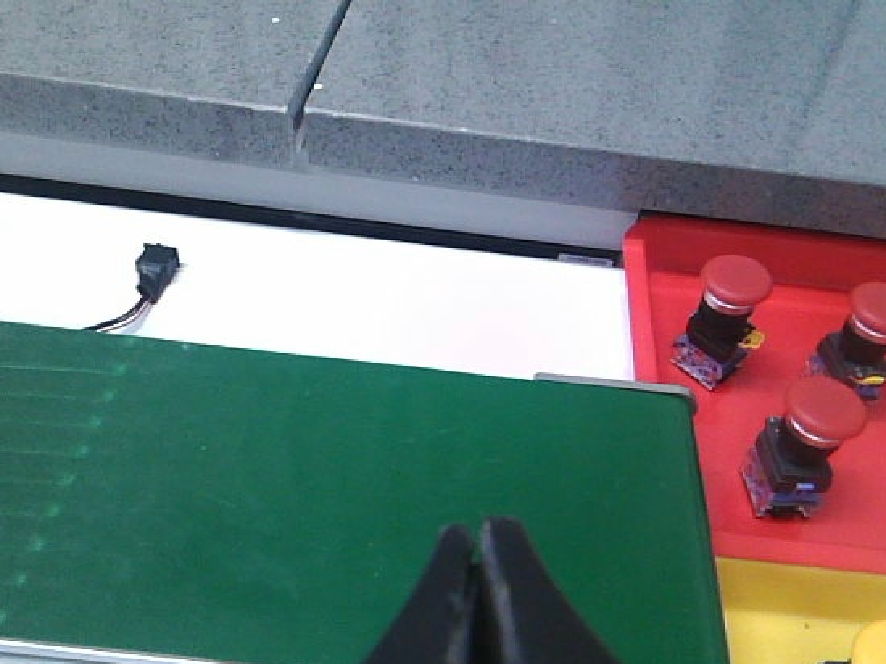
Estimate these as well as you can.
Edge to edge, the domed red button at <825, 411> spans 1.4 inches.
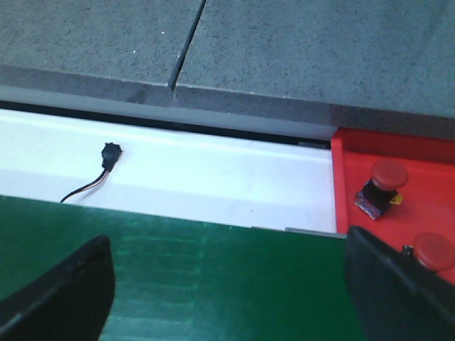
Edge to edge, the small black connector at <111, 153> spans 0.9 inches.
